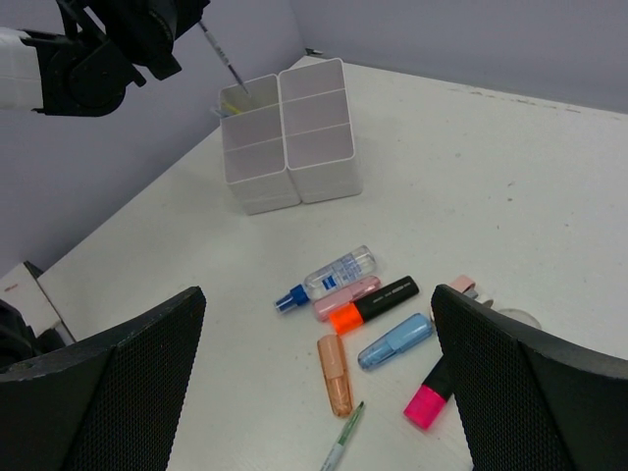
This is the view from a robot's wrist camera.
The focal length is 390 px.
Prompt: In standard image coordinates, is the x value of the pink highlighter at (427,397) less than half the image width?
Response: No

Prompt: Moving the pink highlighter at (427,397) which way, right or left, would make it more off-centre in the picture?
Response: Right

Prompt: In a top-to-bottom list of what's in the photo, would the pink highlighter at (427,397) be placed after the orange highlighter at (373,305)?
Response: Yes

